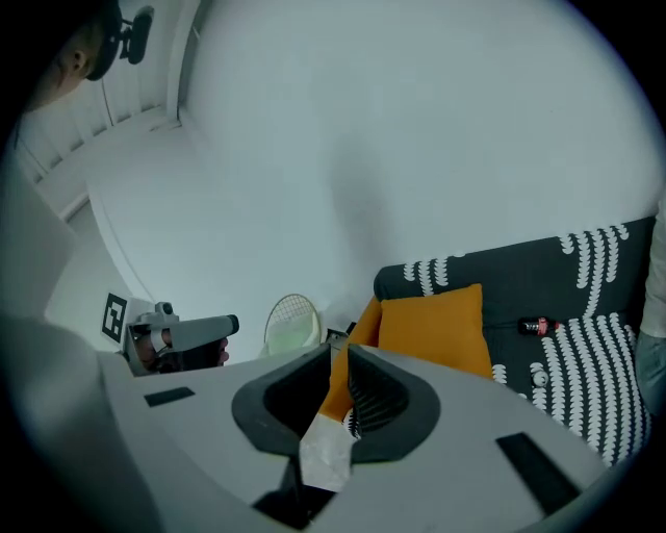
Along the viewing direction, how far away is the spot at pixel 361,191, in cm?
59.8cm
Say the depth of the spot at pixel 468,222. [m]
0.430m
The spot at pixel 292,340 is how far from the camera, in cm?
84.3cm
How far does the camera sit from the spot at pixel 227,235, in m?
1.079m
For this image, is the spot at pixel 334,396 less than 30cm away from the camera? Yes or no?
no
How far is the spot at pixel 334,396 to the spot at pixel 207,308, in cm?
102.6cm
